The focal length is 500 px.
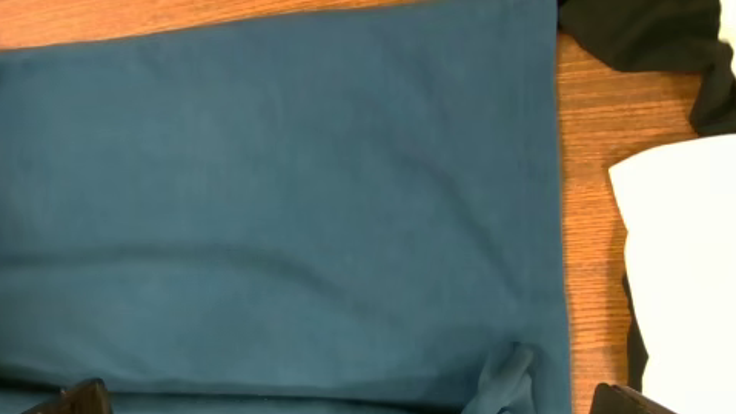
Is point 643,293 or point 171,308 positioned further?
point 171,308

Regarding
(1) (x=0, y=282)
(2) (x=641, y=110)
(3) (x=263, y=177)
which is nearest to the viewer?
(2) (x=641, y=110)

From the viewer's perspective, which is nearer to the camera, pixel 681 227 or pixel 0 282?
pixel 681 227

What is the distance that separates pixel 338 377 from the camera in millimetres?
318

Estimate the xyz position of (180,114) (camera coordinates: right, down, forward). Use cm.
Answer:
(-13.0, -6.4, 34.6)

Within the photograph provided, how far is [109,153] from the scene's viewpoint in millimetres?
356

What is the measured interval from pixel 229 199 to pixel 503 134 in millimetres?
183

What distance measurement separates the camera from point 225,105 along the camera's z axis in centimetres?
34.0

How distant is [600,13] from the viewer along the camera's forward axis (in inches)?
11.34

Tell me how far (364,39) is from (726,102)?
0.21 metres

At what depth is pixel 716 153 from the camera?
270 mm

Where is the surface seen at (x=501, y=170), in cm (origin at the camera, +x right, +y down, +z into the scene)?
(8.1, -2.2, 30.4)

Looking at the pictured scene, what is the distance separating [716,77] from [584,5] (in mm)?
80

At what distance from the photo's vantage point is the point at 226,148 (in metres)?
0.34

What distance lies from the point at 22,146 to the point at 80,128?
0.05 m

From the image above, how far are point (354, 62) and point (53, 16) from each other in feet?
0.77

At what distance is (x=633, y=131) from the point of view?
0.958 ft

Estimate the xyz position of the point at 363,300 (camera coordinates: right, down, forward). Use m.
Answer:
(-0.003, 0.060, 0.317)

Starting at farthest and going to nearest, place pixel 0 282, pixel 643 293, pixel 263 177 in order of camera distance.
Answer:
1. pixel 0 282
2. pixel 263 177
3. pixel 643 293

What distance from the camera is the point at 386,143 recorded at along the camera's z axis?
0.32 metres

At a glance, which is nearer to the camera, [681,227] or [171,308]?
[681,227]

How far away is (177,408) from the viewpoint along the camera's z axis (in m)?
0.34

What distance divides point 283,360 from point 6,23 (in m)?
0.33
